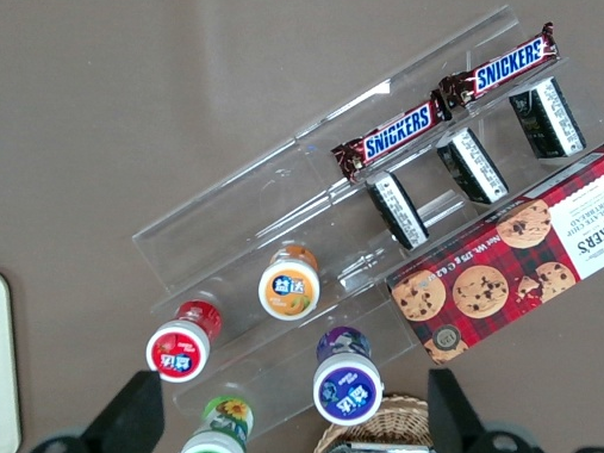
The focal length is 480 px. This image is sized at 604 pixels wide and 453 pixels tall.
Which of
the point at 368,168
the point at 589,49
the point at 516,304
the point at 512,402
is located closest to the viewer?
the point at 516,304

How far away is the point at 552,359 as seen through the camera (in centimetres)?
58.9

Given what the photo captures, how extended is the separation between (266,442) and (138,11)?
1.805ft

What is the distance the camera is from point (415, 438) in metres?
0.616

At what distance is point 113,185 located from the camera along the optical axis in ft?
1.908

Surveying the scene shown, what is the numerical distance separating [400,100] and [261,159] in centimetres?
17.9

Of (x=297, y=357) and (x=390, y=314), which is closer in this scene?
(x=390, y=314)

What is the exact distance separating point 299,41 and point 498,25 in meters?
0.230

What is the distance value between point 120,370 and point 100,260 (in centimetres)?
14.8

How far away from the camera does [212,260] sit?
58.8cm

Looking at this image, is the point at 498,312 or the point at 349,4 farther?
the point at 349,4

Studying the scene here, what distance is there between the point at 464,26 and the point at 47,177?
1.711 ft

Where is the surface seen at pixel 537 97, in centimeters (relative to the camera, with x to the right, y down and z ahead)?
(20.0, -11.0, 38.9)

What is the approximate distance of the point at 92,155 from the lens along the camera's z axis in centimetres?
57.7

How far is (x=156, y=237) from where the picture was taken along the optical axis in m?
0.587

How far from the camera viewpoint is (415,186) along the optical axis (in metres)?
0.568

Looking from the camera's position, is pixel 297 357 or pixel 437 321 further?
pixel 297 357

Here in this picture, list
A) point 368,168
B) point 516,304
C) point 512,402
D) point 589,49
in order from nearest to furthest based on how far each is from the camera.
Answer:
point 516,304
point 368,168
point 589,49
point 512,402

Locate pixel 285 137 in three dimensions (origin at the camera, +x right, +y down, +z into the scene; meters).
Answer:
(-0.020, -0.106, 0.563)

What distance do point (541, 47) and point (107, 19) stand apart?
18.42 inches

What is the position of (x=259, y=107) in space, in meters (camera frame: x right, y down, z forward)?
(-0.051, -0.141, 0.561)

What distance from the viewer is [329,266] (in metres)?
0.582

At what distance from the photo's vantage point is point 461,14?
0.531 meters
